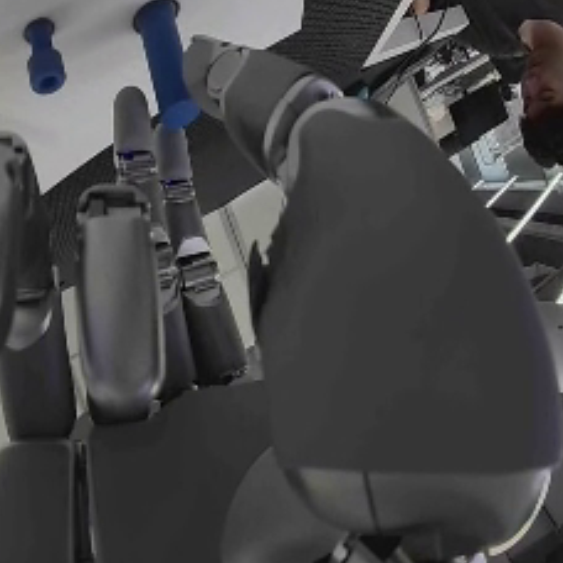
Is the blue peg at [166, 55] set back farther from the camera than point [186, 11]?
no
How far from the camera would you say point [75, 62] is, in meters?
0.12 m
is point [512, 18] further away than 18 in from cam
yes
